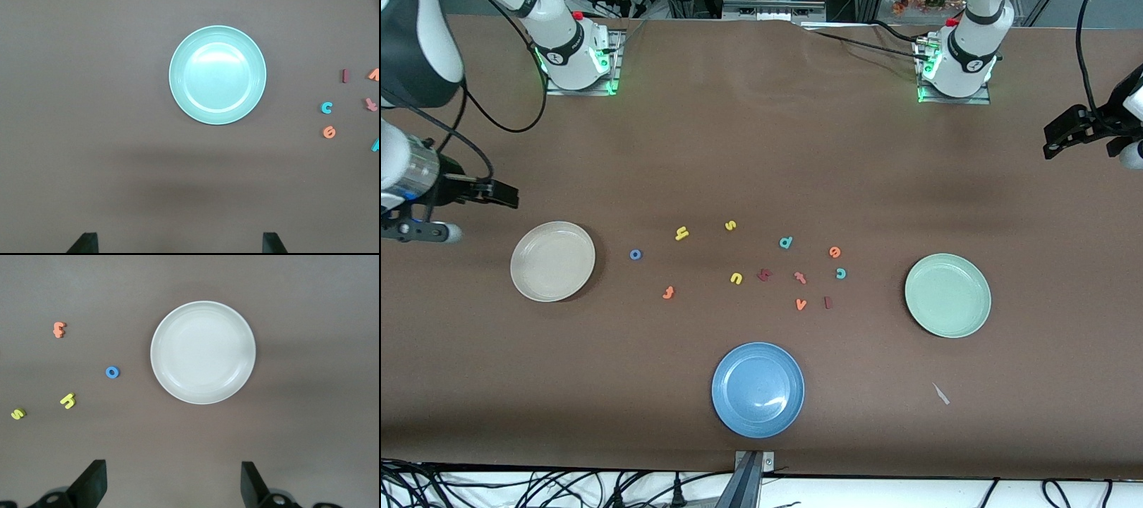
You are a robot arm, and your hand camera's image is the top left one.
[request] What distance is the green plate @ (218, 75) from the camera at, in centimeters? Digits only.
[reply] 57.8
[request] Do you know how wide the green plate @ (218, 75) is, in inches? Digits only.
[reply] 7.7
